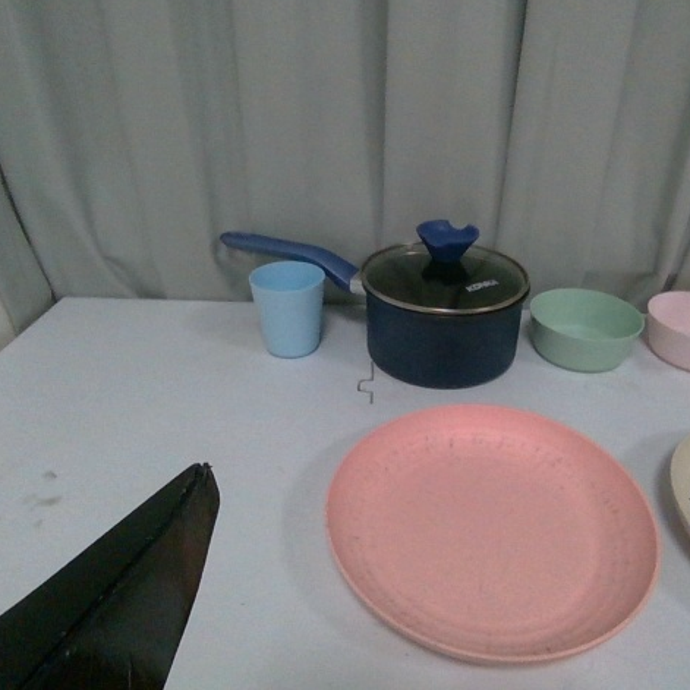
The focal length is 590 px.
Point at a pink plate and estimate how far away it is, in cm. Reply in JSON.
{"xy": [488, 532], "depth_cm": 42.8}
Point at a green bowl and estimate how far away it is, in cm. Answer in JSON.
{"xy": [580, 315], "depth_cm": 67.3}
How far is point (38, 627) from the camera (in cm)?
6.4
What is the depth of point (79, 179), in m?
0.621
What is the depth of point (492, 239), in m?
0.652
